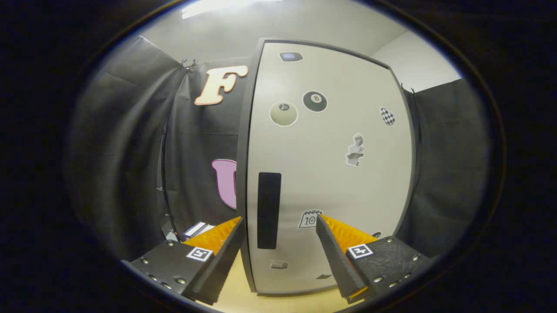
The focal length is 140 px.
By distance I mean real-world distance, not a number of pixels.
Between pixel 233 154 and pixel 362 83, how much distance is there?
0.640 m

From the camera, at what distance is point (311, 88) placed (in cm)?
22.4

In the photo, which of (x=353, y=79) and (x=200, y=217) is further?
(x=200, y=217)

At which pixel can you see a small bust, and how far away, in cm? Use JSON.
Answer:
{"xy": [356, 150], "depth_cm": 23.0}

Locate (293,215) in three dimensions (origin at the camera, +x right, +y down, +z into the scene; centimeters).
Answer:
(1.9, 10.0, 21.7)

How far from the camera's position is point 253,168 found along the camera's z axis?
0.692 feet

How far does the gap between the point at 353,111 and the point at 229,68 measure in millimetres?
872

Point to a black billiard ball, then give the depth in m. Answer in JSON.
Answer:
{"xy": [315, 101], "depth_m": 0.224}

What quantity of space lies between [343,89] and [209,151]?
27.00 inches

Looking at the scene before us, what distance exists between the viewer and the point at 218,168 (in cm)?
68.2

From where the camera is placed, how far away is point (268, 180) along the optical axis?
213 millimetres

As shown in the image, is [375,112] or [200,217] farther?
[200,217]

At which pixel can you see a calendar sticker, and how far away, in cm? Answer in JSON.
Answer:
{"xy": [309, 218], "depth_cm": 21.9}

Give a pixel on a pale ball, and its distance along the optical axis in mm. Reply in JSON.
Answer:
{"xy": [283, 114], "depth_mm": 218}

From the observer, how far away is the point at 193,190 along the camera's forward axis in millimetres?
661

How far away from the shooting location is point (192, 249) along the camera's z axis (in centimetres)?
6.3

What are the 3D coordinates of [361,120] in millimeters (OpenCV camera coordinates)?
(152, -91, 233)

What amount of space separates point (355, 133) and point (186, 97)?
3.121 ft

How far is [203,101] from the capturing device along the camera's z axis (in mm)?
677

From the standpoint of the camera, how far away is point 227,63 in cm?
67.9

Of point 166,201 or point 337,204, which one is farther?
point 166,201
